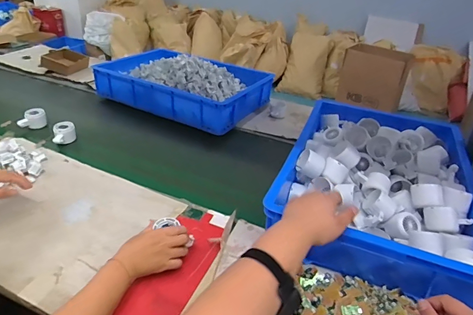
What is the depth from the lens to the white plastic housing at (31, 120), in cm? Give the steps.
Edges: (16, 122), (47, 122)
Actual span across the line of sight ≈ 10.3 cm
Apparent span = 47 − 16 = 31 px
Focal length ≈ 350 px
Distance = focal length × actual span ÷ apparent span = 350 × 10.3 ÷ 31 = 116.3 cm
